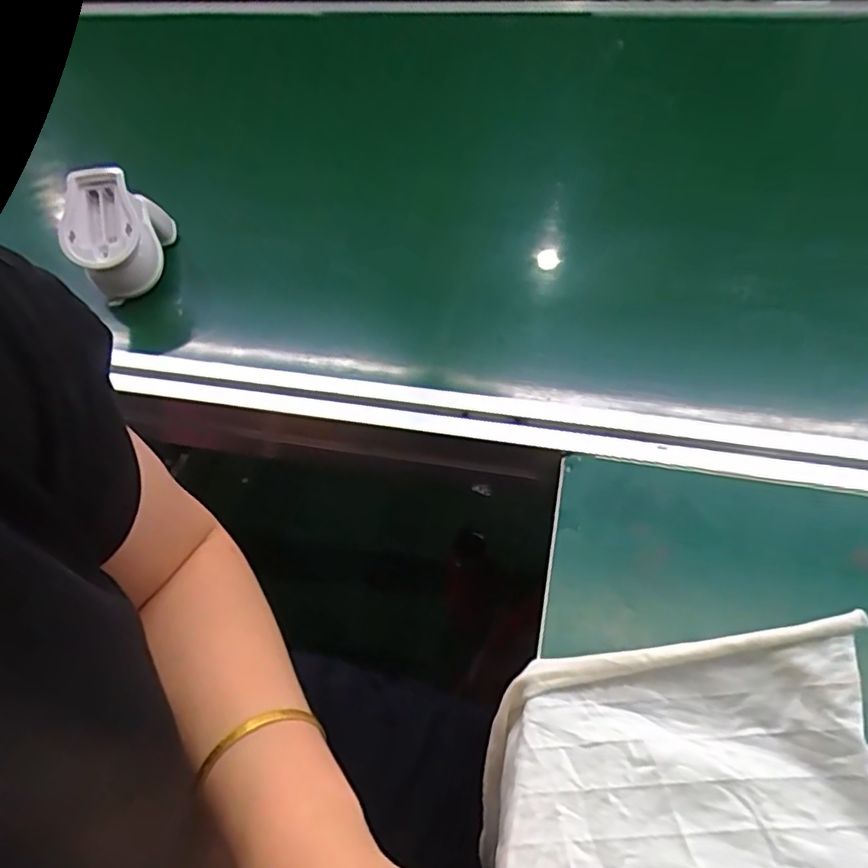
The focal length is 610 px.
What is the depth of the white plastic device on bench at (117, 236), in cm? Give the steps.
Edges: (65, 180), (161, 276)
Physical size ≈ 11.4 cm
Size in pixels = √((161 − 65)² + (276 − 180)²) = 136 px
Distance from the camera = focal length × physical size / size in pixels = 610 × 11.4 / 136 = 51.1 cm
